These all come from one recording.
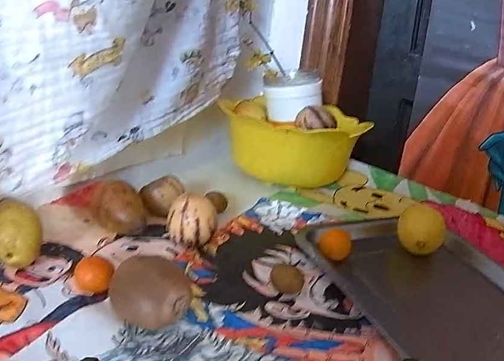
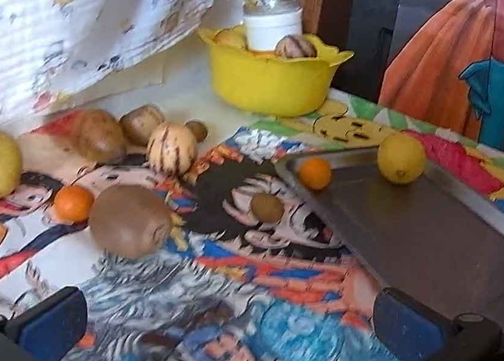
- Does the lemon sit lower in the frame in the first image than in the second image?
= yes
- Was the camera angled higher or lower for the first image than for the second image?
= higher
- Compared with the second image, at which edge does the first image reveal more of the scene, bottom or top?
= top
